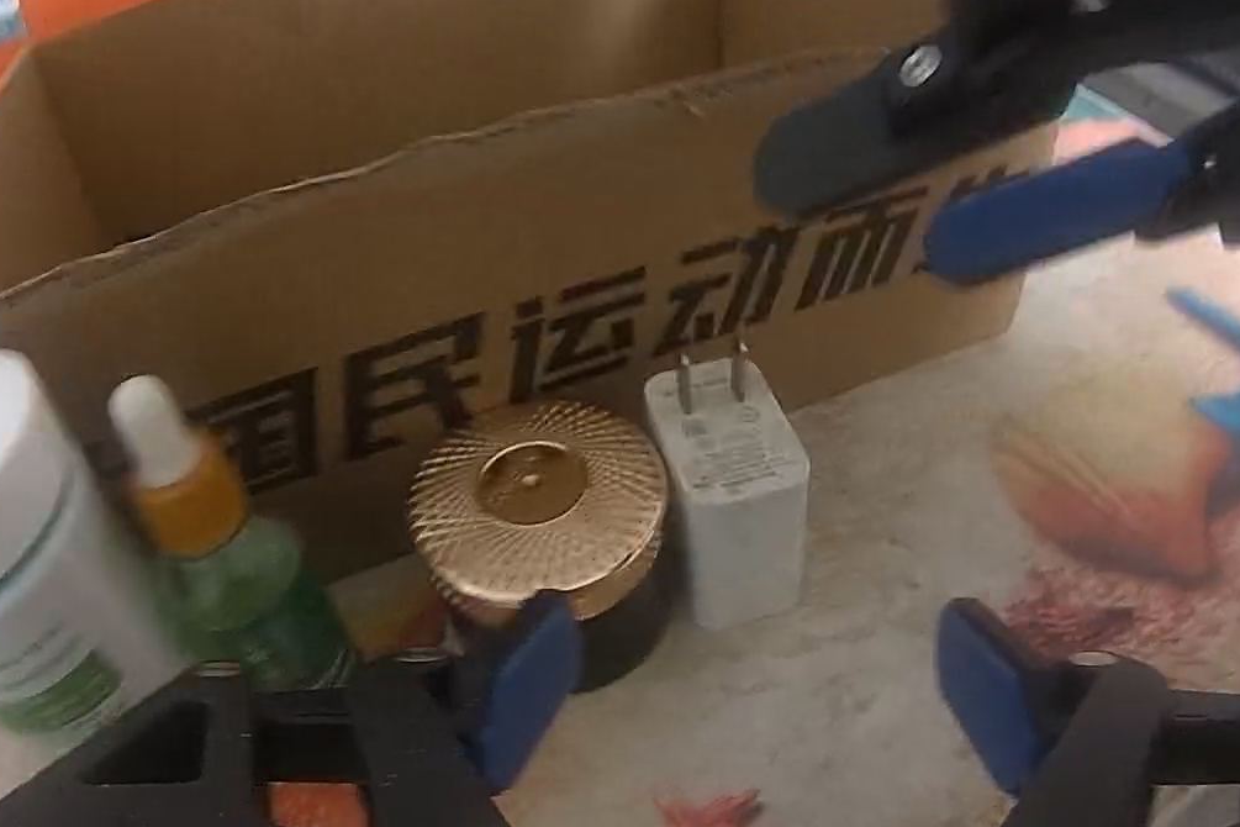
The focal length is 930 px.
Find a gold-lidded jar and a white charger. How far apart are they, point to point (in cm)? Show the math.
Gold-lidded jar: at (542, 509), depth ~ 18.6 cm
White charger: at (739, 496), depth ~ 18.7 cm
Gap in the image plane ~ 4.1 cm
Depth gap = 18.7 - 18.6 = 0.1 cm
Distance = sqrt(gap in the image plane**2 + depth gap**2) = sqrt(4.1**2 + 0.1**2) = 4.1 cm
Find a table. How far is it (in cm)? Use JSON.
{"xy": [1185, 472], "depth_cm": 25.7}
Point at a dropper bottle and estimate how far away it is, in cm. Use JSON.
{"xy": [196, 533], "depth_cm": 14.4}
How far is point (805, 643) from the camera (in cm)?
21.4
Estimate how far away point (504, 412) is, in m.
0.21
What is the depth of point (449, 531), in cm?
18.0
